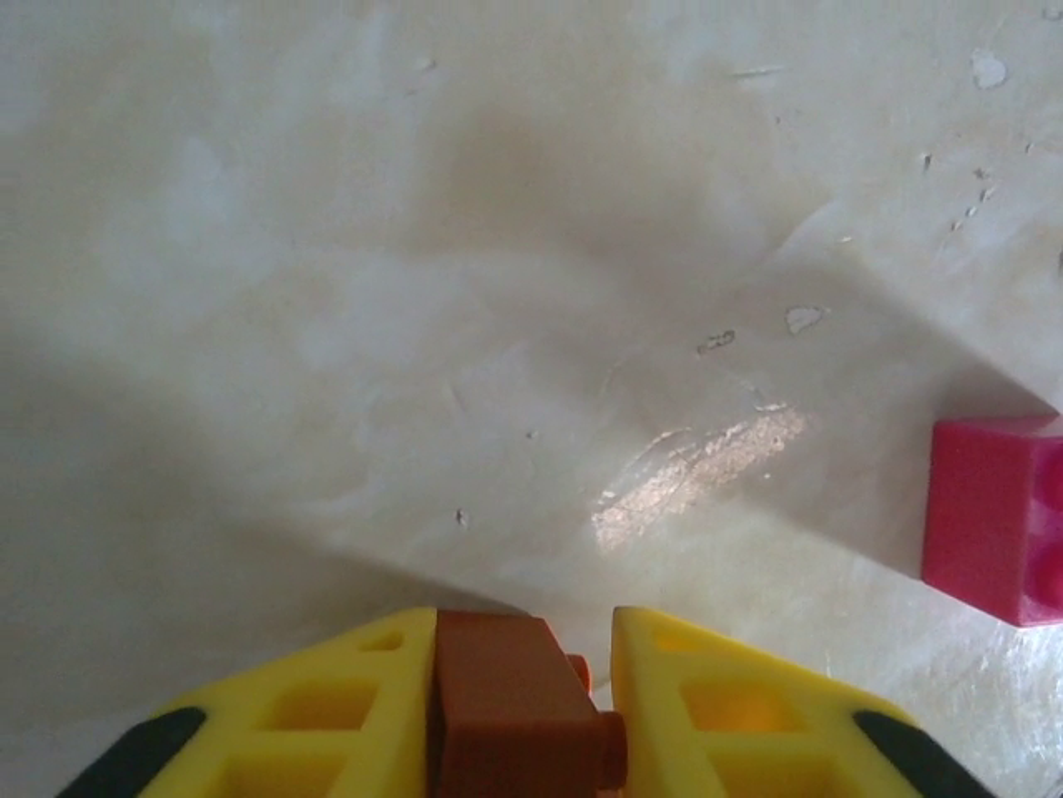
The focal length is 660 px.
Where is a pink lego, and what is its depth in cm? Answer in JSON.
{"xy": [994, 506], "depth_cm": 10.8}
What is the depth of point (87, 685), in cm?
9.3
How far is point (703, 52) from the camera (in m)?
0.102
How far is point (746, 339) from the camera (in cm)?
10.9
